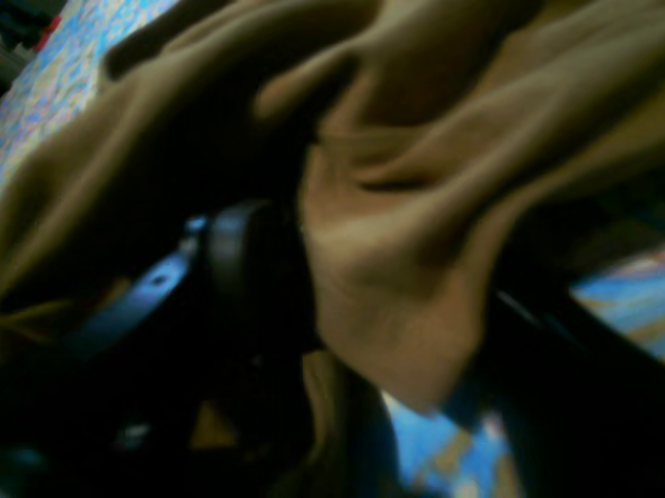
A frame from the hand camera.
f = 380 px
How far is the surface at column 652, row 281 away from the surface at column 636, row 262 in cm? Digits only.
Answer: 0.5
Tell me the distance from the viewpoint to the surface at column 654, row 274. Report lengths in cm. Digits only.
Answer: 7.7
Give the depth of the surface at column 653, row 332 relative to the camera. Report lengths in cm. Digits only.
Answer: 7.4
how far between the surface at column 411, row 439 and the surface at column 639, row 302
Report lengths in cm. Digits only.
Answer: 5.8
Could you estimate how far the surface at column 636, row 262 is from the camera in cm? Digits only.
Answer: 7.9
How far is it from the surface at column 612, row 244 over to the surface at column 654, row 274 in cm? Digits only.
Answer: 1.0
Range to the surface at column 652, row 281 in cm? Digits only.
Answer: 7.7
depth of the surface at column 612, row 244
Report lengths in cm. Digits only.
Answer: 8.2
